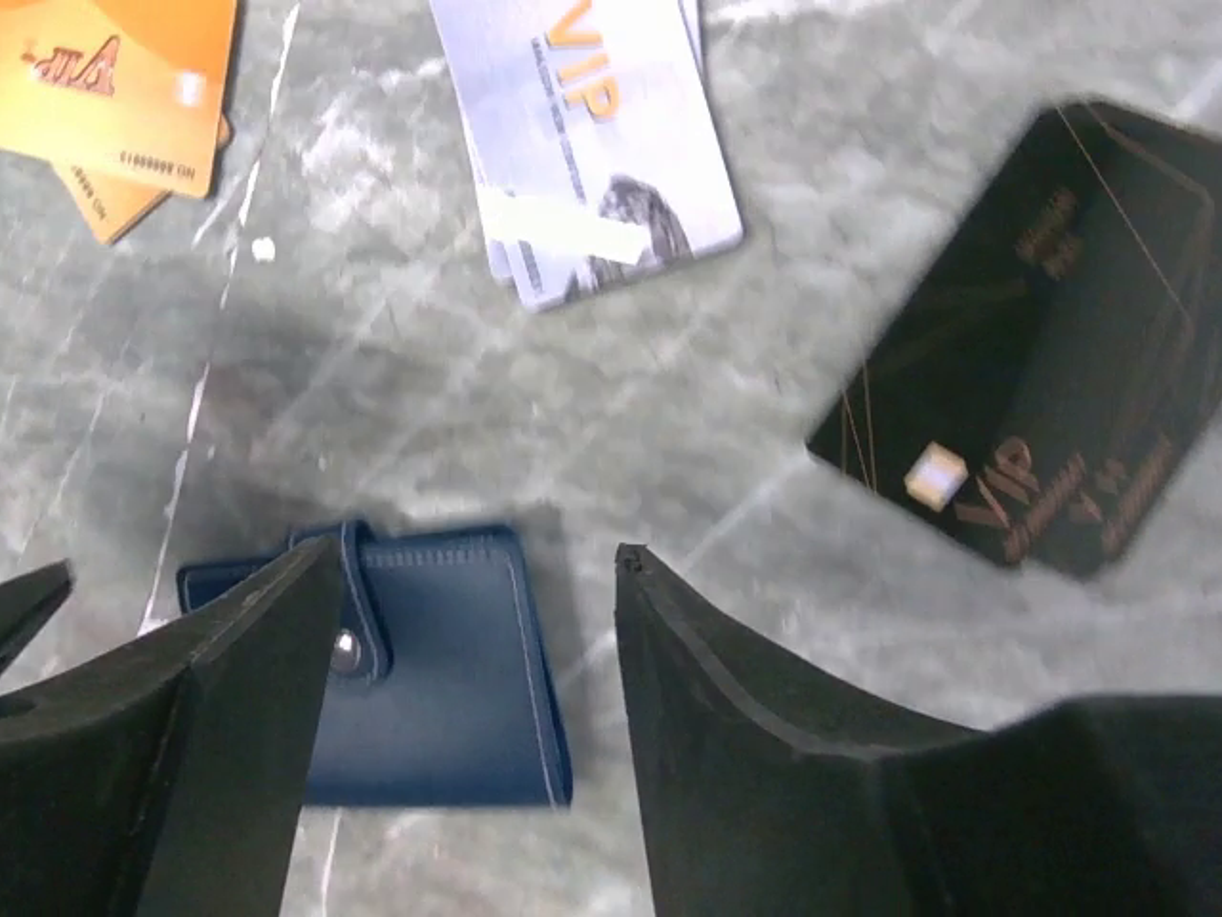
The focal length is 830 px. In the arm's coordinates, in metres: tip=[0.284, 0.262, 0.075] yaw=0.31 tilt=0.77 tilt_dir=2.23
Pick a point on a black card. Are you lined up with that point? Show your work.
Black card: at (1014, 421)
Spot straight below the gripper: (566, 487)
Offset right in the picture ≈ 0.100 m
Offset up in the picture ≈ 0.020 m
Picture right, in the arm's axes = (cos(yaw), sin(yaw)) = (cos(0.31), sin(0.31)) = (0.952, 0.305)
Picture up, in the arm's axes = (-sin(yaw), cos(yaw)) = (-0.305, 0.952)
Move = offset right · picture right + offset up · picture up = 0.100 · (0.952, 0.305) + 0.020 · (-0.305, 0.952) = (0.089, 0.050) m
New position = tip + move = (0.284, 0.262) + (0.089, 0.050) = (0.373, 0.312) m
Distance to move = √(0.089² + 0.050²) = 0.102 m
Lined up (within 0.02 m)? 0.102 ≥ 0.02, so no
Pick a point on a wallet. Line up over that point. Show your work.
Wallet: at (440, 734)
Spot straight below the gripper: (566, 487)
Offset right in the picture ≈ -0.031 m
Offset up in the picture ≈ -0.066 m
Picture right, in the arm's axes = (cos(yaw), sin(yaw)) = (cos(0.31), sin(0.31)) = (0.952, 0.305)
Picture up, in the arm's axes = (-sin(yaw), cos(yaw)) = (-0.305, 0.952)
Move = offset right · picture right + offset up · picture up = -0.031 · (0.952, 0.305) + (-0.066) · (-0.305, 0.952) = (-0.009, -0.072) m
New position = tip + move = (0.284, 0.262) + (-0.009, -0.072) = (0.275, 0.190) m
Distance to move = √((-0.009)² + (-0.072)²) = 0.073 m
Already lined up (within 0.02 m)? 0.073 ≥ 0.02, so no
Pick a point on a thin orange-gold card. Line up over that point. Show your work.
Thin orange-gold card: at (98, 71)
Spot straight below the gripper: (566, 487)
Offset right in the picture ≈ -0.133 m
Offset up in the picture ≈ 0.112 m
Picture right, in the arm's axes = (cos(yaw), sin(yaw)) = (cos(0.31), sin(0.31)) = (0.952, 0.305)
Picture up, in the arm's axes = (-sin(yaw), cos(yaw)) = (-0.305, 0.952)
Move = offset right · picture right + offset up · picture up = -0.133 · (0.952, 0.305) + 0.112 · (-0.305, 0.952) = (-0.161, 0.066) m
New position = tip + move = (0.284, 0.262) + (-0.161, 0.066) = (0.123, 0.328) m
Distance to move = √((-0.161)² + 0.066²) = 0.174 m
Already lined up (within 0.02 m)? 0.174 ≥ 0.02, so no
